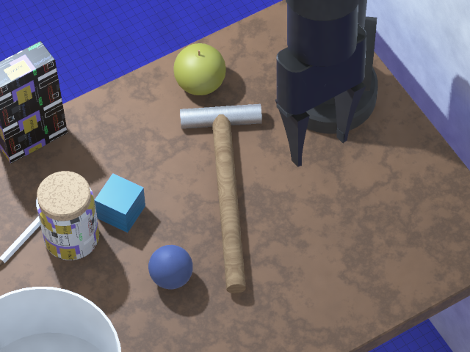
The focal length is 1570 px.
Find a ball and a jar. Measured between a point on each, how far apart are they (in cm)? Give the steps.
Ball: at (170, 267), depth ≈ 197.2 cm
Jar: at (67, 215), depth ≈ 194.5 cm
Gap in the image plane ≈ 14.2 cm
Depth gap = 197.2 - 194.5 = 2.7 cm
Distance = √(gap in the image plane² + depth gap²) = √(14.2² + 2.7²) = 14.5 cm
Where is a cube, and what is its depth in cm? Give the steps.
Location: (120, 202)
Edges: (109, 224), (130, 182)
Span in the image = √((130 - 109)² + (224 - 182)²) = 47 px
True span ≈ 6.4 cm
Depth = focal length · true span / span in the image = 1570 · 6.4 / 47 = 213.8 cm
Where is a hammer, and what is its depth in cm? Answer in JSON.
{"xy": [226, 178], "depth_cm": 207.4}
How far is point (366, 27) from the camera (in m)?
2.046
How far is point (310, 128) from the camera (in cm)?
213.8
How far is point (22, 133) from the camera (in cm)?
208.2
